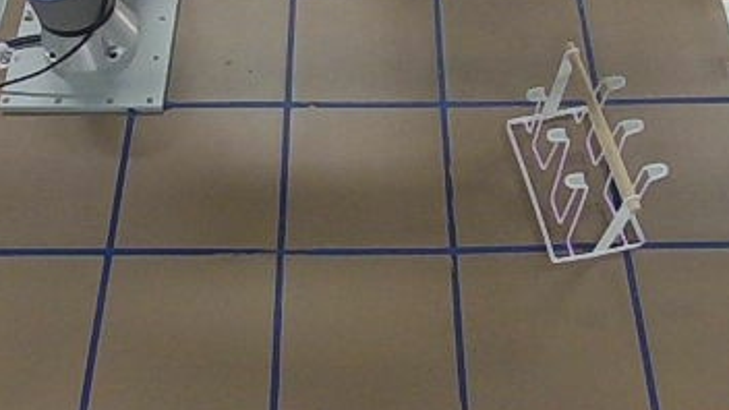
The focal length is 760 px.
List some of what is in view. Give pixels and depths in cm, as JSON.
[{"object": "white wire cup rack", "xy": [570, 152], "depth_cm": 113.9}]
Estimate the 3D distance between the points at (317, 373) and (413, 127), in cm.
39.0
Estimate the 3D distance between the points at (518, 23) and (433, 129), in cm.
25.3
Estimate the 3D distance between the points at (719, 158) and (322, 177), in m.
0.59
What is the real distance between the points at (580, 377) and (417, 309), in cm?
22.4
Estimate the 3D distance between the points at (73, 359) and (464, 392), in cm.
50.6
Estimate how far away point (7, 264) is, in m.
1.05
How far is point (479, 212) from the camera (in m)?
1.09
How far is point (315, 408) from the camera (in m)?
0.96
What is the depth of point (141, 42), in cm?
121.2
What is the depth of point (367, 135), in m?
1.15
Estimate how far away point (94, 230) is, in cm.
108.2
